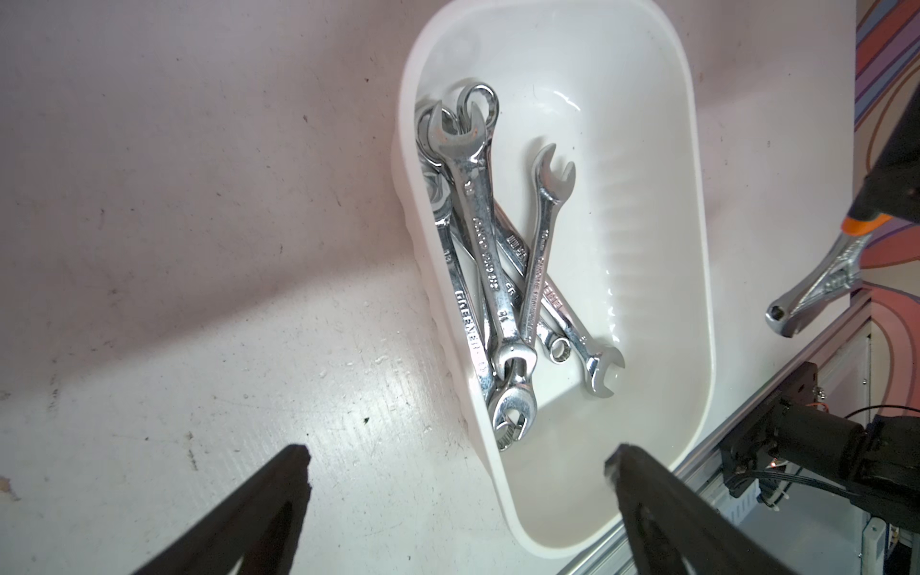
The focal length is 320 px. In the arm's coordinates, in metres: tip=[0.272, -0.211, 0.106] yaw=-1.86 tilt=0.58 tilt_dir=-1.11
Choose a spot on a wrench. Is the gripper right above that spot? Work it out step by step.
Wrench: pixel (458, 148)
Where the gripper would land: (387, 366)
Gap right in the picture: about 0.036 m
Gap up in the picture: about 0.111 m
Picture right, in the arm's axes = (cos(yaw), sin(yaw)) = (cos(-1.86), sin(-1.86)) = (-0.285, -0.958)
Picture up, in the arm's axes = (-sin(yaw), cos(yaw)) = (0.958, -0.285)
Move = gap right * picture right + gap up * picture up = 0.036 * (-0.285, -0.958) + 0.111 * (0.958, -0.285) = (0.096, -0.066) m
Goal = tip + move = (0.272, -0.211) + (0.096, -0.066) = (0.368, -0.277) m
Length of the move = sqrt(0.096^2 + (-0.066)^2) = 0.116 m
Lined up (within 0.02 m)? 0.116 >= 0.02, so no
